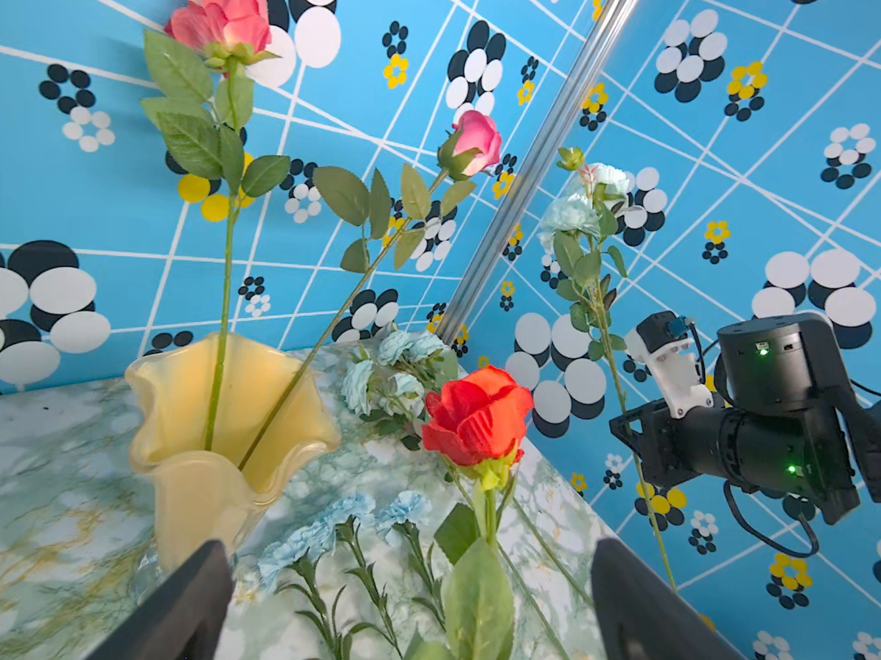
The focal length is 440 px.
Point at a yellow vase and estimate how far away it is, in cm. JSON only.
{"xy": [213, 503], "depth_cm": 29.5}
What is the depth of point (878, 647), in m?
0.577
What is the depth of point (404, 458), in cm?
67.3
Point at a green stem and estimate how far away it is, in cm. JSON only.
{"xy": [234, 201], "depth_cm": 37.4}
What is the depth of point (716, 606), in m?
0.700
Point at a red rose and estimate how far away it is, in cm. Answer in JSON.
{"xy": [480, 409], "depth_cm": 27.2}
